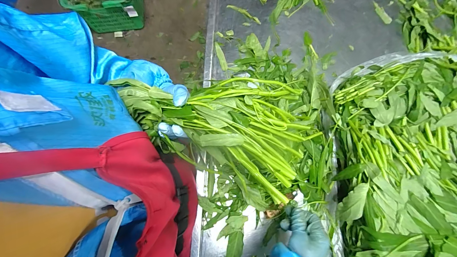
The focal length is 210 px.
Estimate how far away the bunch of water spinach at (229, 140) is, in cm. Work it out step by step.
Edge pixels: (107, 82), (297, 173)
Physical size ≈ 35.2 cm
Apparent size = √((297 − 107)² + (173 − 82)²) = 211 px
Depth = focal length × physical size ÷ apparent size = 210 × 35.2 ÷ 211 = 35.0 cm
